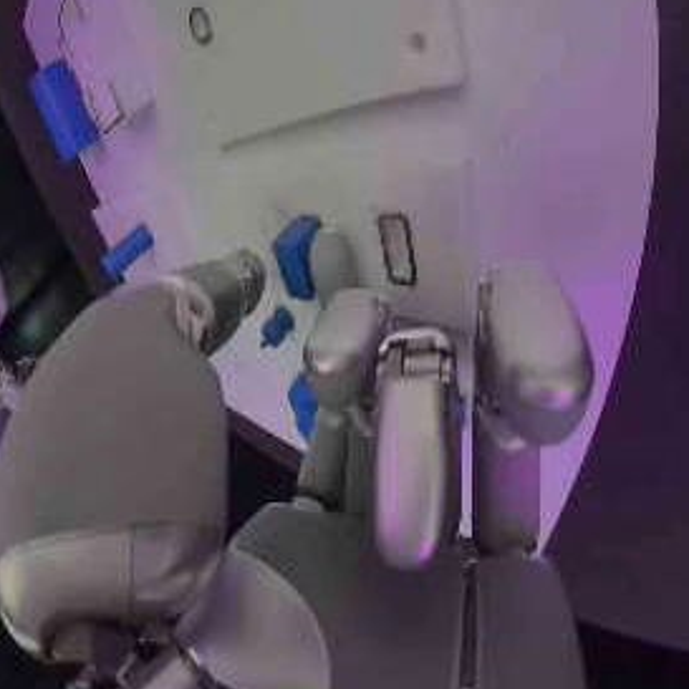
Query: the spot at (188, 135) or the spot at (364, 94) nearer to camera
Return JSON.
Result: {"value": "spot at (364, 94)"}
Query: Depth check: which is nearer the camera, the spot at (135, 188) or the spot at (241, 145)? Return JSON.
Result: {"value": "spot at (241, 145)"}
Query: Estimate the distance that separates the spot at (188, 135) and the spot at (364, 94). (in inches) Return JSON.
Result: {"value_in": 4.1}
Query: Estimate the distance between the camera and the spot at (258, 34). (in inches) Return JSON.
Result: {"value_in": 3.6}
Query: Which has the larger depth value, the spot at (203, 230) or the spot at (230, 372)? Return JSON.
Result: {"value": "spot at (230, 372)"}
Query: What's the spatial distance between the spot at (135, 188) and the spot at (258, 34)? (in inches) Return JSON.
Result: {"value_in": 6.4}
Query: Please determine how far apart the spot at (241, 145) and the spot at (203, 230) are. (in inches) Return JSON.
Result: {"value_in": 2.5}
